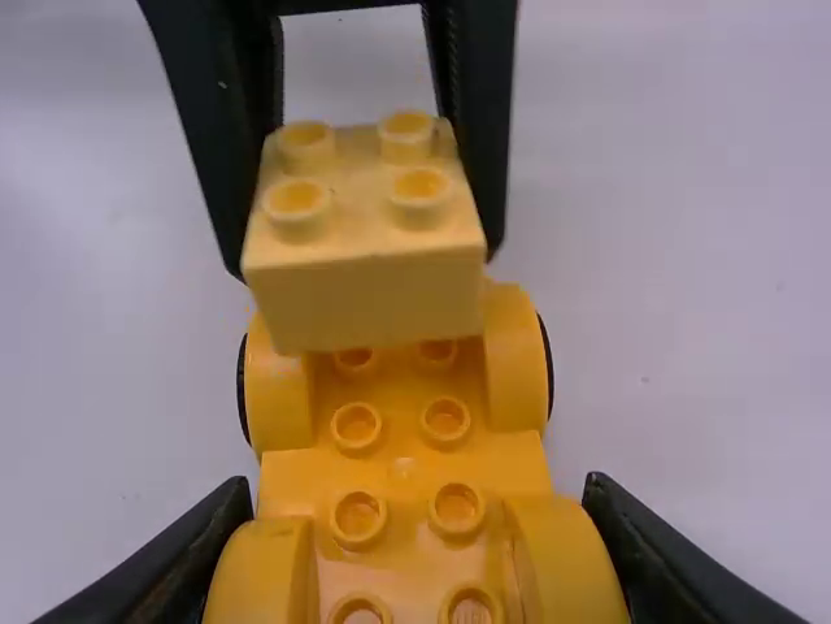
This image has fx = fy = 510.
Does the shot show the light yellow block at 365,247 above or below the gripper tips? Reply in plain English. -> The light yellow block at 365,247 appears above the gripper tips in the shot.
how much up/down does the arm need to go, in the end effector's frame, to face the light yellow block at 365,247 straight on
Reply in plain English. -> Relative to where the jaws point in the wrist view, the light yellow block at 365,247 is 5 cm up.
